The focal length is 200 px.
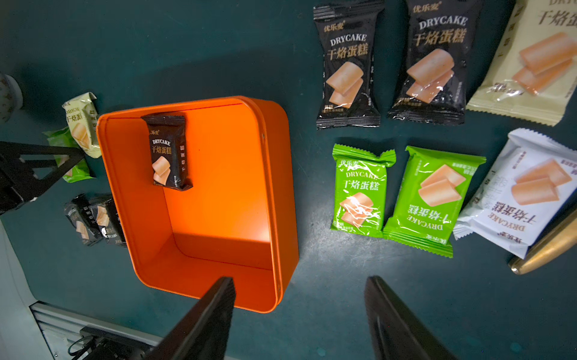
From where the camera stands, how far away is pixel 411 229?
17.5cm

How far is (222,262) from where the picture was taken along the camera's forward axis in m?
0.27

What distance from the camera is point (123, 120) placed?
22.4cm

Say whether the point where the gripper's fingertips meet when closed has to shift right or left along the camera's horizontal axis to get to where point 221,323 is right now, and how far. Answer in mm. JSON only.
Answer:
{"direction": "left", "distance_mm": 34}

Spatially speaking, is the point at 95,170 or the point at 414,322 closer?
the point at 414,322

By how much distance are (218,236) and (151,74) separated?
203 millimetres

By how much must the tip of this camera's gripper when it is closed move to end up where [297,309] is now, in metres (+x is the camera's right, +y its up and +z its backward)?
(0.003, -0.105, -0.160)

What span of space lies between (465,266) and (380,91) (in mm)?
166

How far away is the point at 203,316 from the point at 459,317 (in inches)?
9.62

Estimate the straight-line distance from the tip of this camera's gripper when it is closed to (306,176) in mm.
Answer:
127

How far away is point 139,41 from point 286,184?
0.778 ft

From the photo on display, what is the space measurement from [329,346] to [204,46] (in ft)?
1.17

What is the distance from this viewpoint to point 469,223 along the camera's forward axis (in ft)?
0.54

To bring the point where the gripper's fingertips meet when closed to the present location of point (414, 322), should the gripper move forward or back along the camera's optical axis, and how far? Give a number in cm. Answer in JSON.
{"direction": "back", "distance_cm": 2.8}

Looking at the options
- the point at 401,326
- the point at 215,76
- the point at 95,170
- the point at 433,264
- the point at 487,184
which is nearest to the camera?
the point at 401,326

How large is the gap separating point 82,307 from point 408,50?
2.288 feet

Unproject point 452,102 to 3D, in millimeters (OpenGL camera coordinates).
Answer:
(117, 51, -147)

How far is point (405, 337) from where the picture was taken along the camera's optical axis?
6.2 cm

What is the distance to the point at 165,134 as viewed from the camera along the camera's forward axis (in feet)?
0.77

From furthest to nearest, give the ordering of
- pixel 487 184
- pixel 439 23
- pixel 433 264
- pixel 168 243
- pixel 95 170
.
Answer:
1. pixel 95 170
2. pixel 168 243
3. pixel 433 264
4. pixel 487 184
5. pixel 439 23

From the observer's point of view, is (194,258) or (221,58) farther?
(194,258)

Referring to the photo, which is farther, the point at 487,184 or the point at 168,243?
the point at 168,243

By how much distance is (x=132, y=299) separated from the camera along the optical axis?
36.6cm

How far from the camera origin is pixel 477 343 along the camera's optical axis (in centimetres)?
19.6

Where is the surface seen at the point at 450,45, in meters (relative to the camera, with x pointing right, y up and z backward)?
(0.106, 0.083, -0.135)

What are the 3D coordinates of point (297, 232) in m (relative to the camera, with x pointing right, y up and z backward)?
(0.007, -0.058, -0.229)

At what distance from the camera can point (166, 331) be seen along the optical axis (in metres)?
0.36
